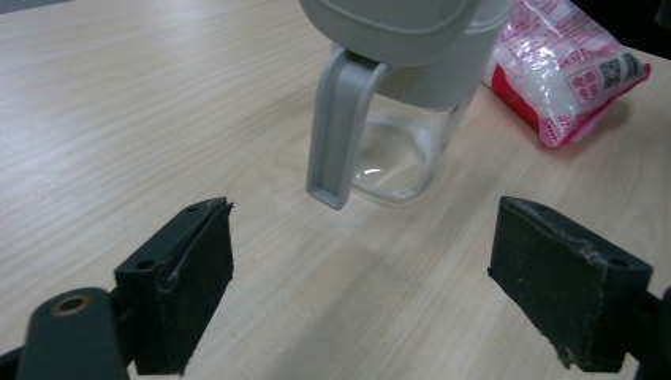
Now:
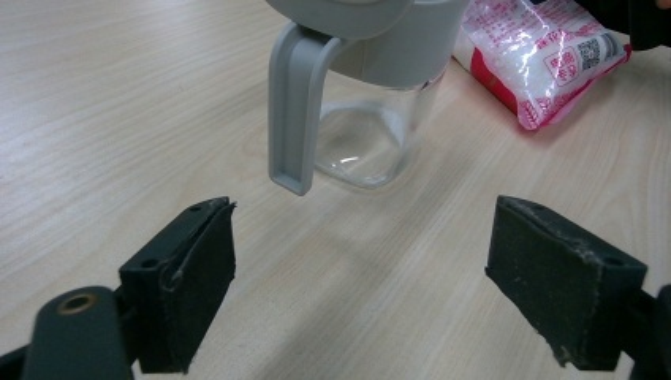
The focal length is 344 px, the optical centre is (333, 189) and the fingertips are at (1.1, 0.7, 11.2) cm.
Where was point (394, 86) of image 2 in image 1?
[429, 107]
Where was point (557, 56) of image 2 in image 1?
[580, 75]
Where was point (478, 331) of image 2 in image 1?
[509, 346]
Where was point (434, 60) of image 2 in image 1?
[468, 85]
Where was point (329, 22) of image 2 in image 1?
[378, 49]
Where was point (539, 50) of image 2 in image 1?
[561, 69]
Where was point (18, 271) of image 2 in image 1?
[69, 276]
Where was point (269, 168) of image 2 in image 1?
[307, 183]
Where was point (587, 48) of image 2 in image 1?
[609, 68]
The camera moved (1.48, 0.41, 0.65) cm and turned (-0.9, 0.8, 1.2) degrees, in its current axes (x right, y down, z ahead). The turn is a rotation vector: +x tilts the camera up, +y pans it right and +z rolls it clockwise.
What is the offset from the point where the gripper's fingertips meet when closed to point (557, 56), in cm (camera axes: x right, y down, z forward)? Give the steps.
Match in image 1: (580, 75)
Lens distortion: small
Without the rotation = (580, 75) rotated by (0.9, -0.8, -1.2) degrees = (572, 65)
Shift in x = 572 - 557 = 15 px
Pixels from centre = 572 - 333 = 239 px
Depth = (focal length * move right - pixels from centre * move ahead) / shift = (344 * 1.48 - 239 * 0.65) / 15 = (509.12 - 155.35) / 15 = 353.77 / 15 = 23.6 cm
Right of the camera ≈ 15.6 cm
Down from the camera ≈ -9.2 cm
From the fingertips = (right, down, depth) - fingertips = (15.6, -9.2, 23.6) - (1.1, 0.7, 11.2) = (14.5, -9.9, 12.4) cm
Between the fingers? no
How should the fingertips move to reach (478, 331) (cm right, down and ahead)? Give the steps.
Match in image 1: (509, 346)
Lens distortion: small
Without the rotation = (509, 346) rotated by (0.9, -0.8, -1.2) degrees = (505, 335)
Shift in x = 505 - 478 = 27 px
Pixels from centre = 505 - 333 = 172 px
Depth = (focal length * move right - pixels from centre * move ahead) / shift = (344 * 1.48 - 172 * 0.65) / 27 = (509.12 - 111.8) / 27 = 397.32 / 27 = 14.7 cm
Right of the camera = (x - centre x) * depth / focal length = (478 - 333) * 14.7 / 344 = 6.2 cm
Down from the camera = (y - centre y) * depth / focal length = (331 - 189) * 14.7 / 344 = 6.1 cm
From the fingertips = (right, down, depth) - fingertips = (6.2, 6.1, 14.7) - (1.1, 0.7, 11.2) = (5.1, 5.4, 3.5) cm
Between the fingers? no
